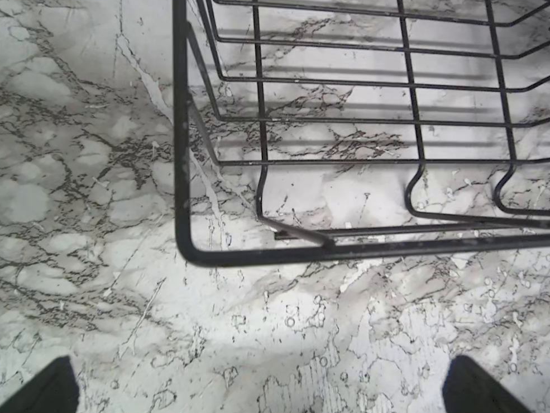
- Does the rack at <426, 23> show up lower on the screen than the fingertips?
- no
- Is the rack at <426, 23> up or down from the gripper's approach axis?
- up
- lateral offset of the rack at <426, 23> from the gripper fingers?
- 136 mm right
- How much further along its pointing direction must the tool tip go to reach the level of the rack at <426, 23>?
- 247 mm
